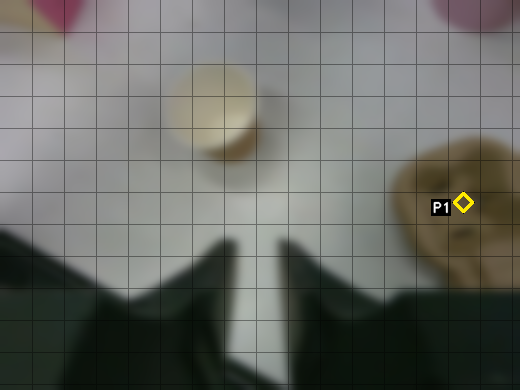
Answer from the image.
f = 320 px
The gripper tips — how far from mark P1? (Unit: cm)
25 cm.

